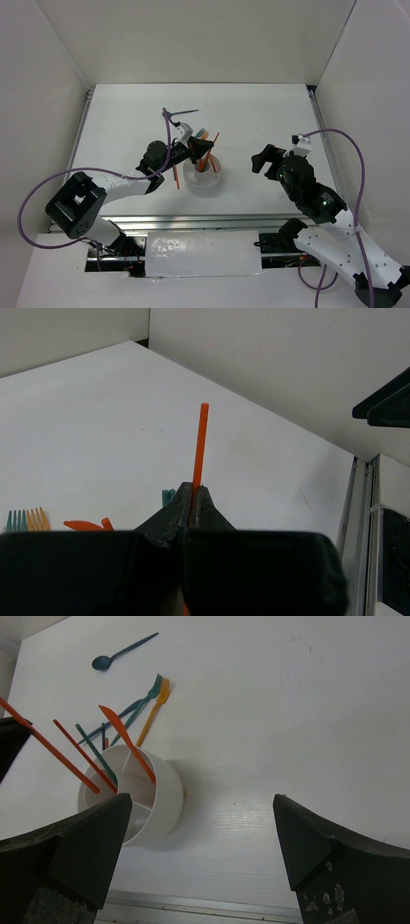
[request] In 3D, how far are the fingertips from the holder near (168, 799) (cm)?
[reply] 20.0cm
[request] What's the approach-axis offset to the teal fork near (138, 705) from the fingertips (cm)?
[reply] 33.4cm
[request] In image terms, is the teal fork near (138, 705) left of the end effector? Reply YES or NO.
[reply] YES
[request] How much do the fingers need to go left or right to get in line with the orange fork near (154, 709) (cm)?
[reply] left by 10.4cm
[request] Tell me the sideways distance I'd have to cover to line up with the orange knife near (128, 744). Answer in cm.
[reply] left by 11.2cm
